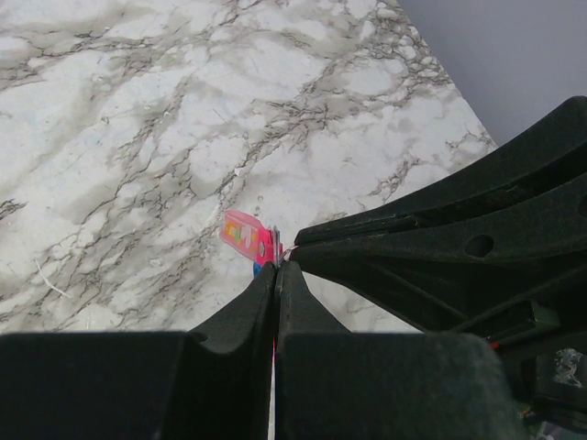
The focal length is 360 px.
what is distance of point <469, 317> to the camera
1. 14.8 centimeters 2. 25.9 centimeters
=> 1. 14.8 centimeters
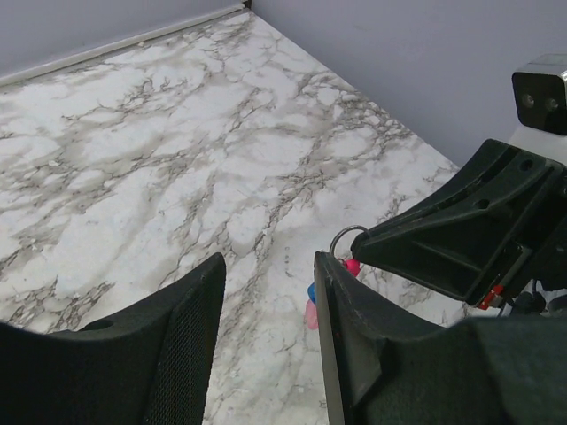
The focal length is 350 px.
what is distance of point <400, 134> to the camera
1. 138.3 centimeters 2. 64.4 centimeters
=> 2. 64.4 centimeters
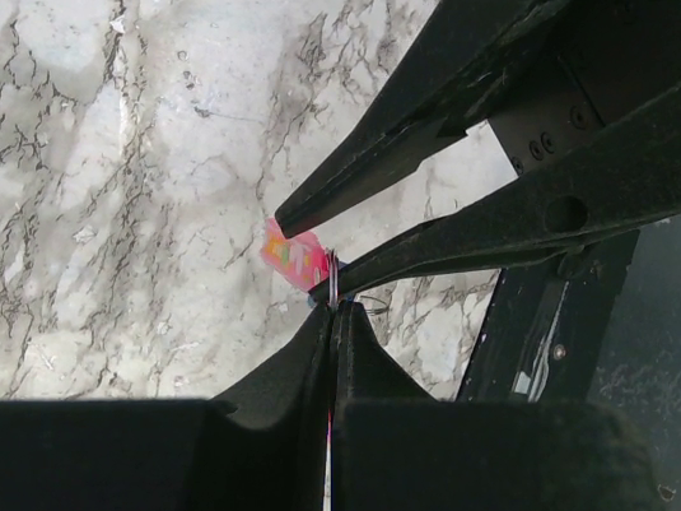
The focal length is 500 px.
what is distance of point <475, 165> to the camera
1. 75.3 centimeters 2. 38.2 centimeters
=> 2. 38.2 centimeters
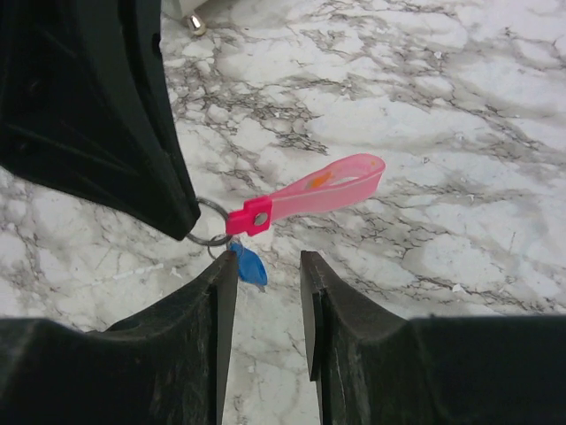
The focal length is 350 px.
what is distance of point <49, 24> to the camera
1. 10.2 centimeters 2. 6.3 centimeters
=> 1. 10.2 centimeters
